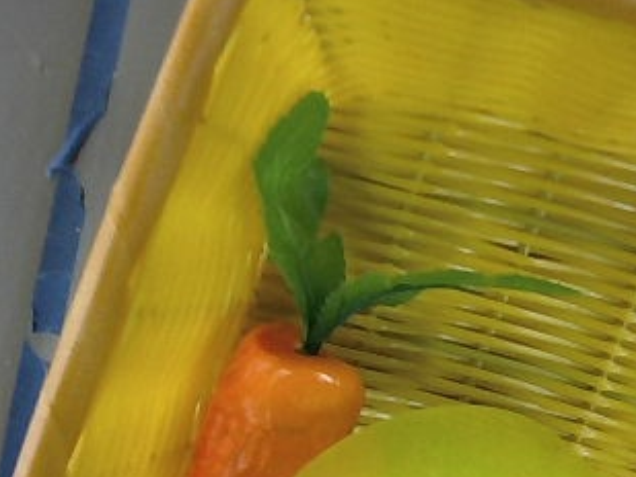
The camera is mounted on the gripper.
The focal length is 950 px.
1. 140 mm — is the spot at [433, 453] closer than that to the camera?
no
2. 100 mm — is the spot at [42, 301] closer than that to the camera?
no
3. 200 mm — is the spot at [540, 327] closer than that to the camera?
no
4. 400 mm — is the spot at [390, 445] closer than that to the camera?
yes
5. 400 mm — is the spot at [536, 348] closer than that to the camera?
yes
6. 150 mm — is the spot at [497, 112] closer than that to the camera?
no
